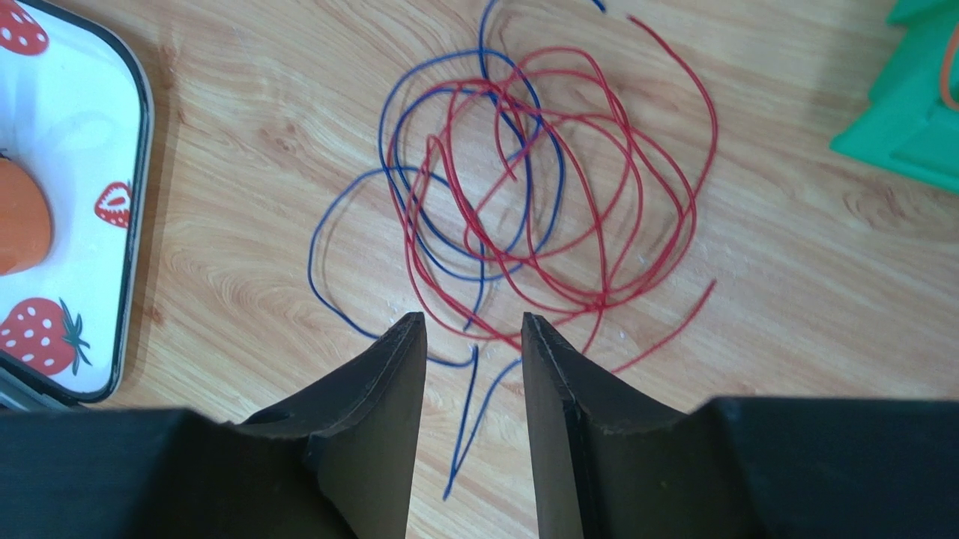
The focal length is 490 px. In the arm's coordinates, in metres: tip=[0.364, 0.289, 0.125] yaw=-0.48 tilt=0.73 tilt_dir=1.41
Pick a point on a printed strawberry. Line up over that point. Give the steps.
Printed strawberry: pixel (41, 330)
Going straight down, the gripper lands at: (529, 262)
Error right in the image ≈ -0.378 m
Error up in the image ≈ -0.071 m
Image right, in the arm's axes = (cos(yaw), sin(yaw)) = (cos(-0.48), sin(-0.48)) = (0.887, -0.462)
Image up, in the arm's axes = (-sin(yaw), cos(yaw)) = (0.462, 0.887)
Move = error right * image right + error up * image up = -0.378 * (0.887, -0.462) + (-0.071) * (0.462, 0.887) = (-0.368, 0.112) m
New position = tip + move = (0.364, 0.289) + (-0.368, 0.112) = (-0.004, 0.401) m
Length of the move = sqrt((-0.368)^2 + 0.112^2) = 0.385 m
Lined up already (within 0.02 m)? 0.385 >= 0.02, so no
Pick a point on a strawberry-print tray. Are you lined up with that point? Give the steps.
Strawberry-print tray: pixel (75, 88)
Going straight down, the gripper lands at: (529, 262)
Error right in the image ≈ -0.291 m
Error up in the image ≈ 0.101 m
Image right, in the arm's axes = (cos(yaw), sin(yaw)) = (cos(-0.48), sin(-0.48)) = (0.887, -0.462)
Image up, in the arm's axes = (-sin(yaw), cos(yaw)) = (0.462, 0.887)
Move = error right * image right + error up * image up = -0.291 * (0.887, -0.462) + 0.101 * (0.462, 0.887) = (-0.211, 0.224) m
New position = tip + move = (0.364, 0.289) + (-0.211, 0.224) = (0.153, 0.513) m
Length of the move = sqrt((-0.211)^2 + 0.224^2) = 0.308 m
Lined up (within 0.02 m)? 0.308 >= 0.02, so no
